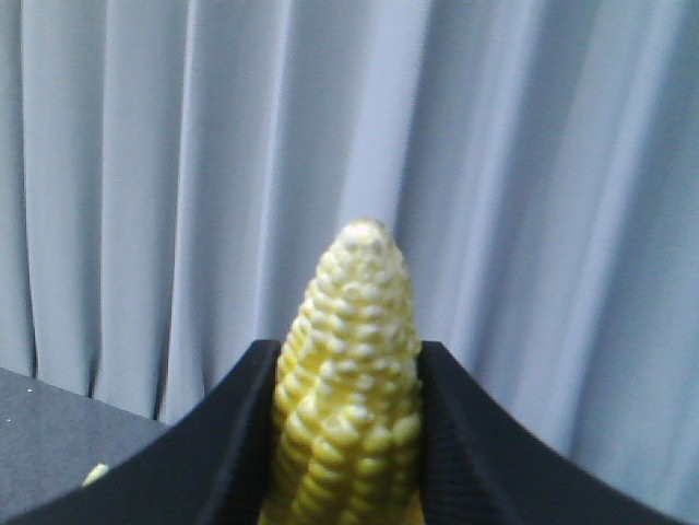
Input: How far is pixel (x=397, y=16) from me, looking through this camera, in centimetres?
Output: Maybe 57.5 cm.
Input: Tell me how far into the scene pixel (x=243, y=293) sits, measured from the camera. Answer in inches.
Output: I'd estimate 29.6 in.
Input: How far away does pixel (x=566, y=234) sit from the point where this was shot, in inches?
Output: About 22.9 in from the camera.
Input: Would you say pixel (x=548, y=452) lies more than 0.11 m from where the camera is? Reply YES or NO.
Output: NO
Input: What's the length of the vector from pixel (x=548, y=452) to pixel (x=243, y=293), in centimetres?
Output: My estimate is 70.1 cm.
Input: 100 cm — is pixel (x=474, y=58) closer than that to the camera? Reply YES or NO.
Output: YES
